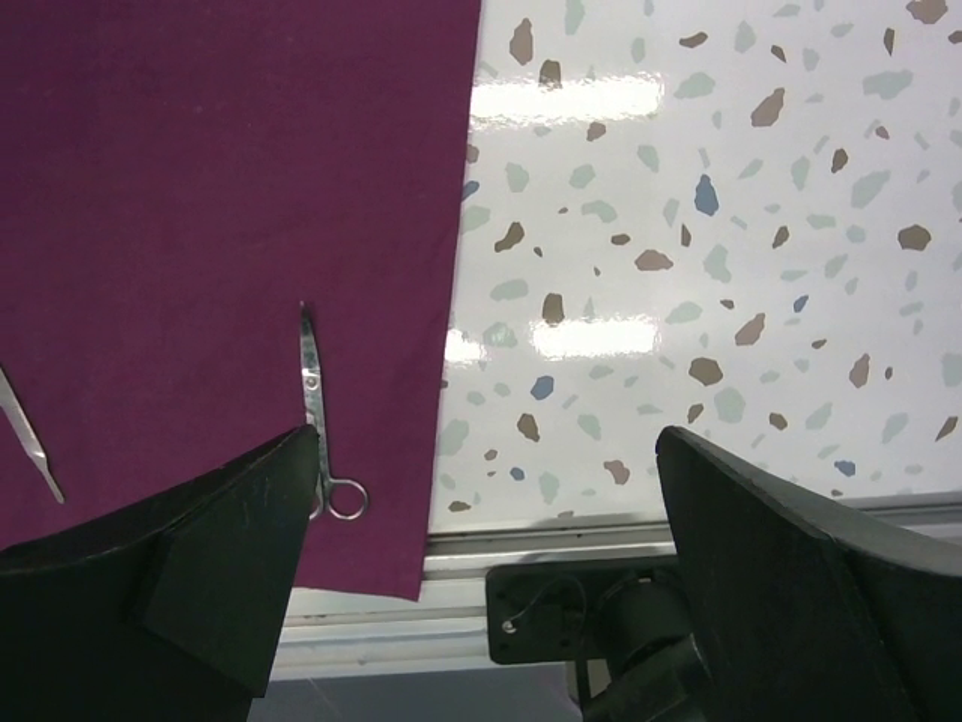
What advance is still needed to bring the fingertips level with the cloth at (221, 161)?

19.5 centimetres

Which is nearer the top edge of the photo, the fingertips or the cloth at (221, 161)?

the cloth at (221, 161)

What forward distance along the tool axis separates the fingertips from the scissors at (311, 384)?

12.8 centimetres

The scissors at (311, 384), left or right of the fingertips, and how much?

left by 10.2 centimetres

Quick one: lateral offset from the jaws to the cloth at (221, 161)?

left by 13.9 centimetres

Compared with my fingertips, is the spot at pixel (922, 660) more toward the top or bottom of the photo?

bottom

